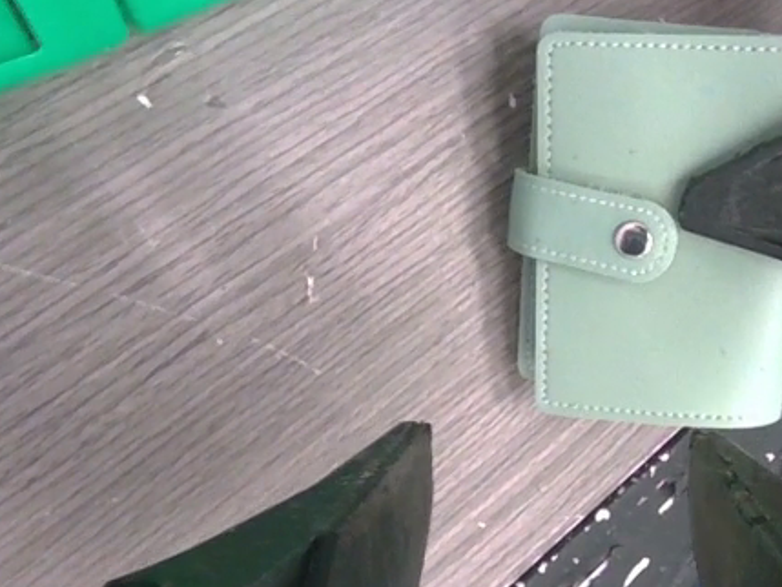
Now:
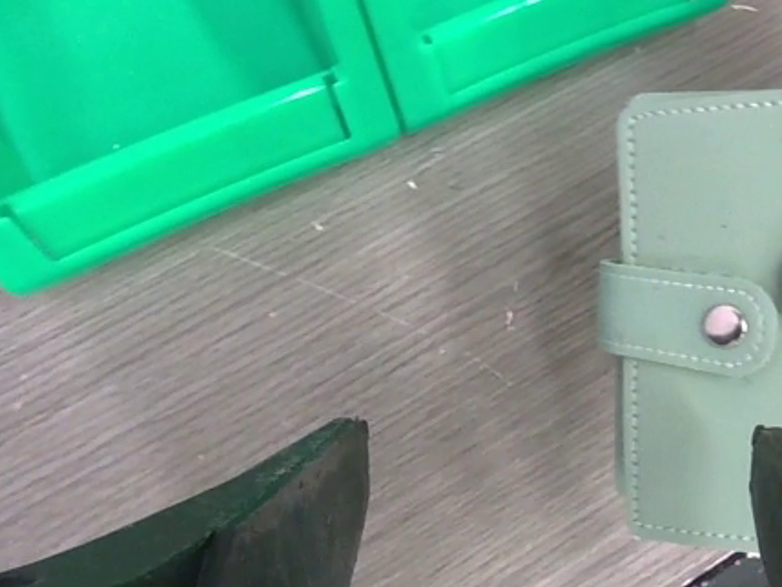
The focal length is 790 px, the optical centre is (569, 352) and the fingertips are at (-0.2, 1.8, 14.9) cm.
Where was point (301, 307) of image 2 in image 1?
out of view
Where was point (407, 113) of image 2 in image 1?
[139, 7]
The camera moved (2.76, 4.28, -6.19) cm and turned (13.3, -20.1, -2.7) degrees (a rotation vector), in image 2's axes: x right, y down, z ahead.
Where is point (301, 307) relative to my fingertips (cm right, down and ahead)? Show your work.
Same point in image 1: out of view, so can't triangulate
Depth by eye ≈ 26.2 cm
Right of the camera = (x − centre x) × depth / focal length = (301 − 569) × 26.2 / 790 = -8.9 cm
Down from the camera = (y − centre y) × depth / focal length = (307 − 352) × 26.2 / 790 = -1.5 cm
Offset = (right, down, depth) − fingertips = (-8.9, -1.5, 26.2) − (-0.2, 1.8, 14.9) = (-8.7, -3.3, 11.3) cm
Would the fingertips close on that exact spot? no
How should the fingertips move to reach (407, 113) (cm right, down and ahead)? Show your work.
Same point in image 1: (139, 7)
Lens distortion: small
Corrected for the turn = (139, 7) rotated by (-13.3, 20.1, 2.7) degrees = (478, 224)
Shift in y = 224 − 113 = 111 px
Pixels from centre = 224 − 352 = -128 px
Depth = (focal length × move down − pixels from centre × move ahead) / shift = (790 × 4.28 − (-128) × (-6.19)) / 111 = (3381.2 − 792.32) / 111 = 2588.88 / 111 = 23.3 cm
Right of the camera = (x − centre x) × depth / focal length = (407 − 569) × 23.3 / 790 = -4.8 cm
Down from the camera = (y − centre y) × depth / focal length = (113 − 352) × 23.3 / 790 = -7.0 cm
Offset = (right, down, depth) − fingertips = (-4.8, -7.0, 23.3) − (-0.2, 1.8, 14.9) = (-4.6, -8.8, 8.4) cm
Would the fingertips close on that exact spot? no
